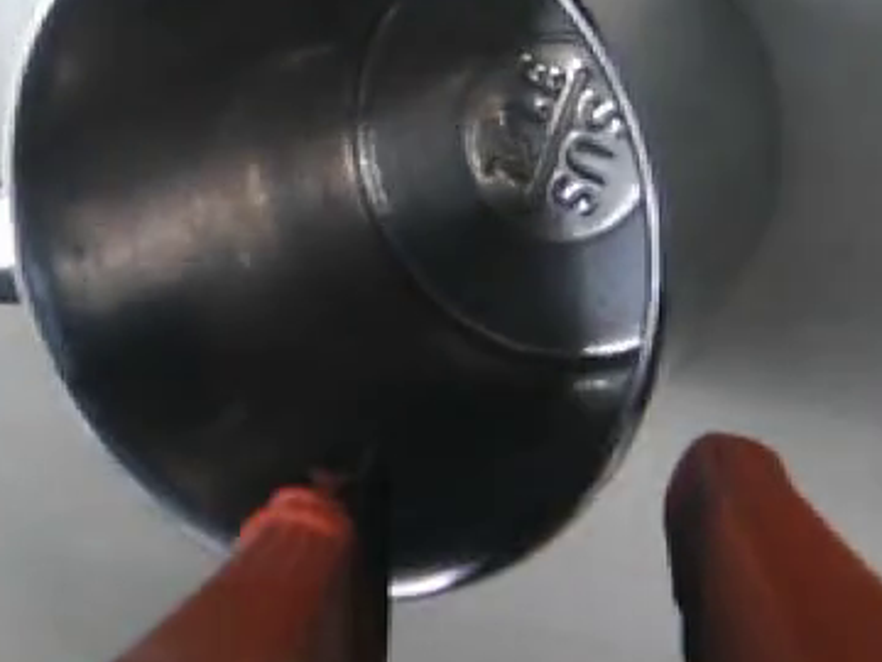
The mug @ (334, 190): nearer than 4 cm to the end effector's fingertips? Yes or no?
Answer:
no
